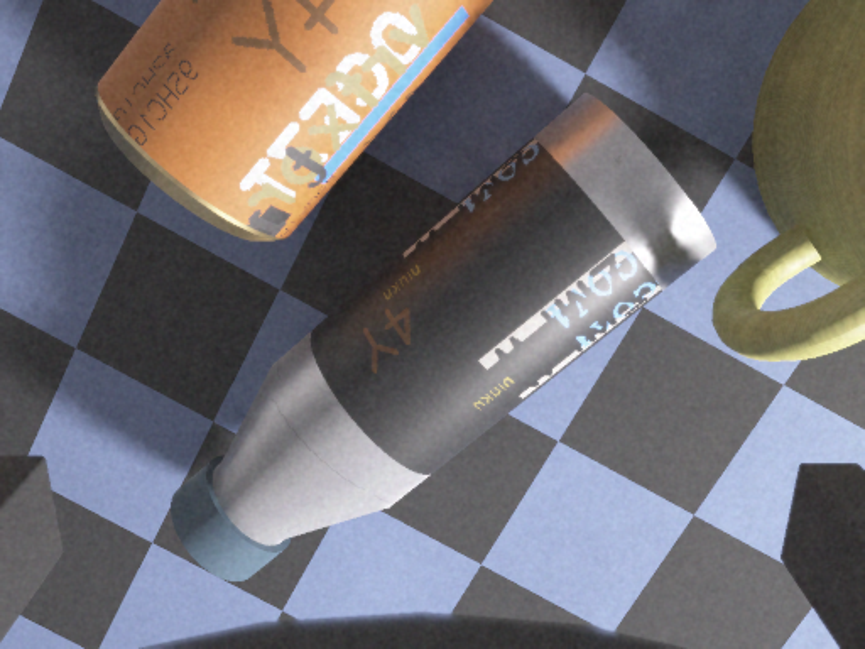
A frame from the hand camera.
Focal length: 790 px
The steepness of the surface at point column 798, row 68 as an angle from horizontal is 90°.
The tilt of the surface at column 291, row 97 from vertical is 62°.
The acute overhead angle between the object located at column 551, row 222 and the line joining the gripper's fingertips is 42°.
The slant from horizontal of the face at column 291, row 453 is 24°.
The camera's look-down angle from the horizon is 77°.
